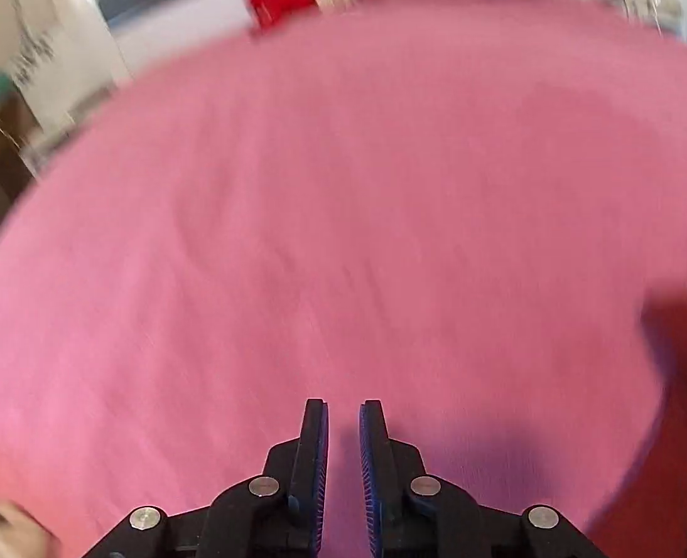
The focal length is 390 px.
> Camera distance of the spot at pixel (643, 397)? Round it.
0.12 metres
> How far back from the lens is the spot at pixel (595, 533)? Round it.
0.09 metres
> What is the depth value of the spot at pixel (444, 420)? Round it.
0.15 metres
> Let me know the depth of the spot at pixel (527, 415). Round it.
0.14 metres
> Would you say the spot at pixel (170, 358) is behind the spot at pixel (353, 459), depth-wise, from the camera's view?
yes
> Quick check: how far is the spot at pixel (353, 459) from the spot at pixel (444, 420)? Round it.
0.04 metres
